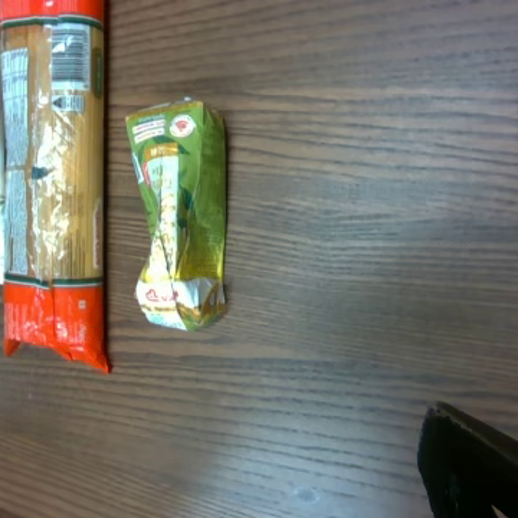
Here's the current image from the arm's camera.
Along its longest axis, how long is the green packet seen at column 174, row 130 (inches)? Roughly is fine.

About 5 inches

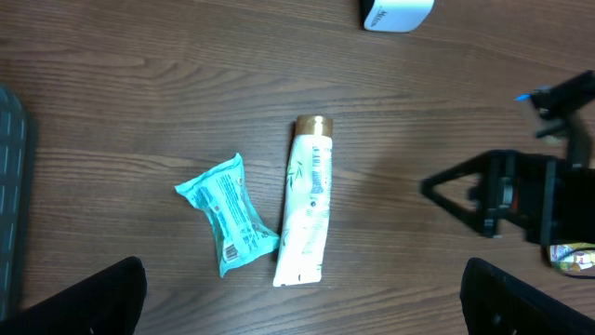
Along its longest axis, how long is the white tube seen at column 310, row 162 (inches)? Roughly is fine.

About 8 inches

